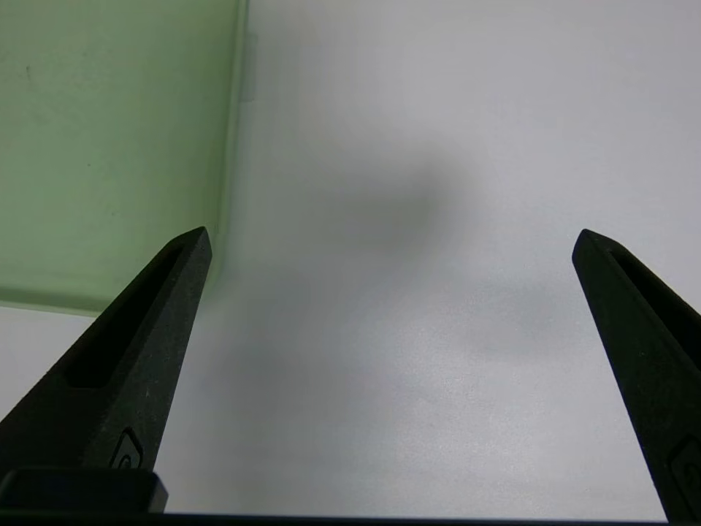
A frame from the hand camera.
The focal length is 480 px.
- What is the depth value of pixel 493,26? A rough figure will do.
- I'd estimate 23 centimetres.
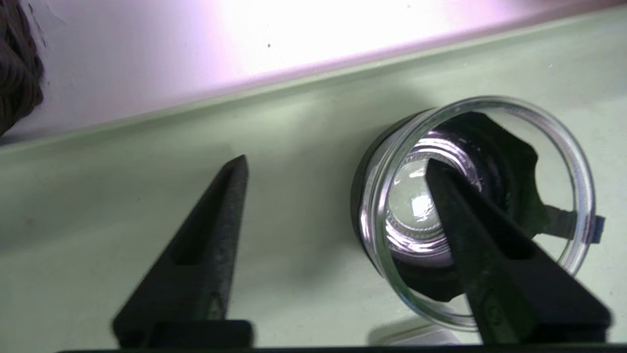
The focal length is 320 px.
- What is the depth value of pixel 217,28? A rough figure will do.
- I'd estimate 14 centimetres.
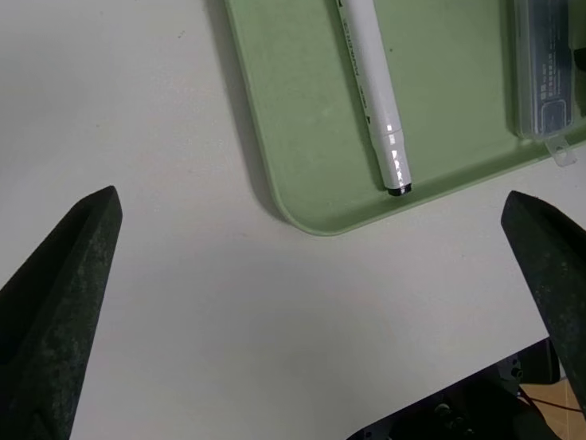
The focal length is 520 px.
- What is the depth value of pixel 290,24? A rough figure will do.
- I'd estimate 26 centimetres.
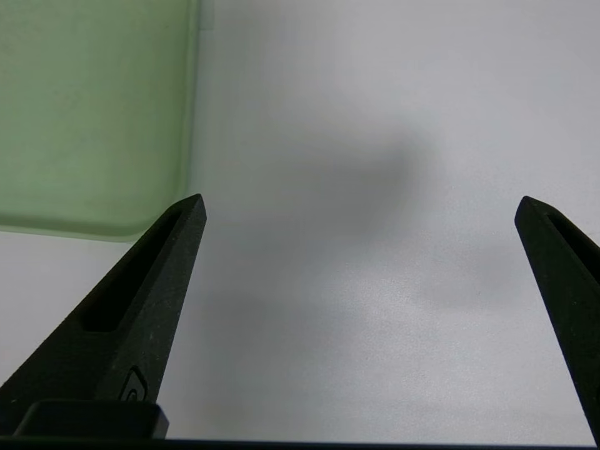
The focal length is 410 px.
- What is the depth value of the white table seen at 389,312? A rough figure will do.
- I'd estimate 21 centimetres.
